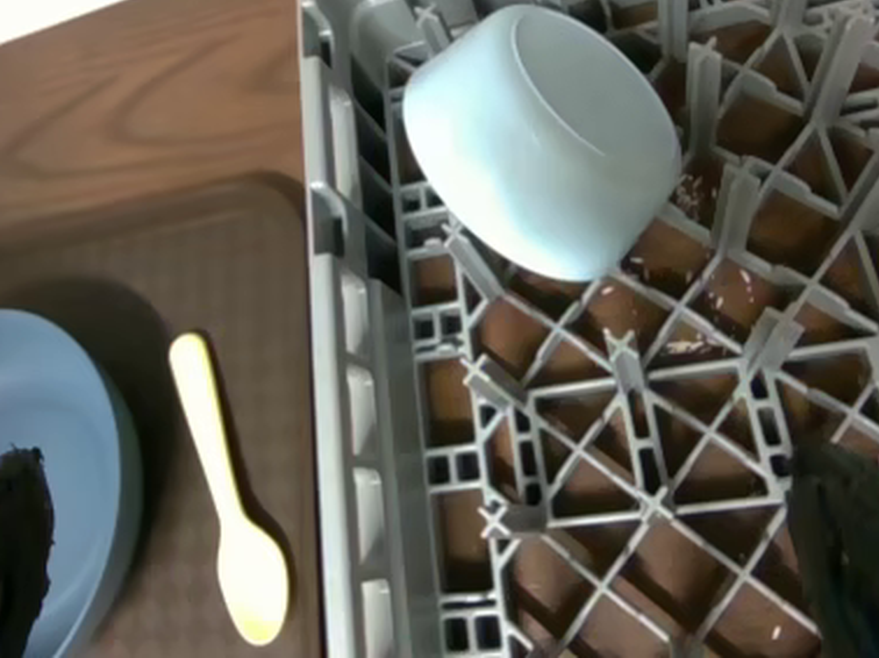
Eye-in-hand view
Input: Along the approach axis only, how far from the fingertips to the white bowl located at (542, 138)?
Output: 20.0 cm
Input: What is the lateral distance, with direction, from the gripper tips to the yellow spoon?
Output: 7.4 cm to the left
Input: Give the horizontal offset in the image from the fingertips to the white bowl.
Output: 5.0 cm to the right
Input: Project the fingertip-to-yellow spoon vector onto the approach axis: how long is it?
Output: 18.7 cm
